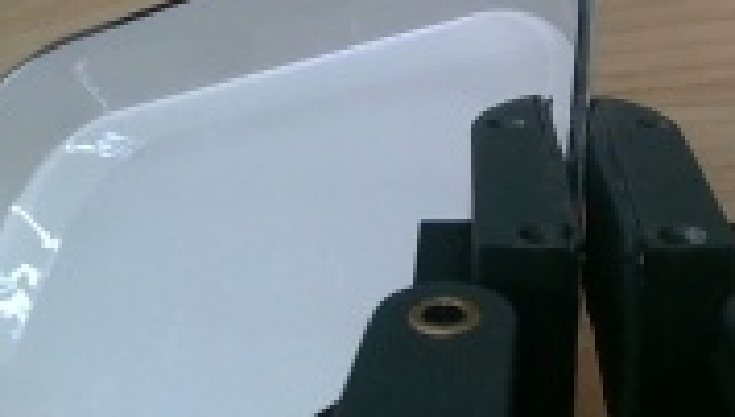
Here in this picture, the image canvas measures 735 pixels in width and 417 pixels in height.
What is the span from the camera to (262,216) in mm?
185

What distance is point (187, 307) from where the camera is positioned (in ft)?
0.602

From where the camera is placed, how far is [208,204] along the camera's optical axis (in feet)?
0.641

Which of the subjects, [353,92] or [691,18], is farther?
[353,92]

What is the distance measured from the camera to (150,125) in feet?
0.720

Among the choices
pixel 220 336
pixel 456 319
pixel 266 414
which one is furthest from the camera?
pixel 220 336

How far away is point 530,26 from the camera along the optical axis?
16.5 cm

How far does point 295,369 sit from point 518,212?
0.279ft

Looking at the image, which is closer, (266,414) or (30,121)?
(266,414)

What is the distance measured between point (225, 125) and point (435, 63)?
5.4cm

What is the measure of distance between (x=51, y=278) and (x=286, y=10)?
7.9 cm

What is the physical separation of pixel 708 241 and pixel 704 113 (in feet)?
0.286

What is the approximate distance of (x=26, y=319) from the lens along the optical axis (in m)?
0.208

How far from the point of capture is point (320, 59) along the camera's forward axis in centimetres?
19.8

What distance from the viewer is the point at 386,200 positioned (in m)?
0.170

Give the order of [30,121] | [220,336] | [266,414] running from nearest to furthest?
[266,414] < [220,336] < [30,121]

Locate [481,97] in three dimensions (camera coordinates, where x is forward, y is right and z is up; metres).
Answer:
(0.168, 0.022, 0.021)

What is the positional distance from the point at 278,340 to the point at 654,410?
100 mm

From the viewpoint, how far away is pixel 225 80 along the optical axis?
0.692ft

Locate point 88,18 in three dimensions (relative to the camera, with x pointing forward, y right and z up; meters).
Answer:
(0.274, -0.081, 0.056)

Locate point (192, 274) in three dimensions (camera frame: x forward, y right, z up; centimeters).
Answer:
(18.8, -3.4, -1.3)

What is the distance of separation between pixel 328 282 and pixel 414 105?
3.8 cm
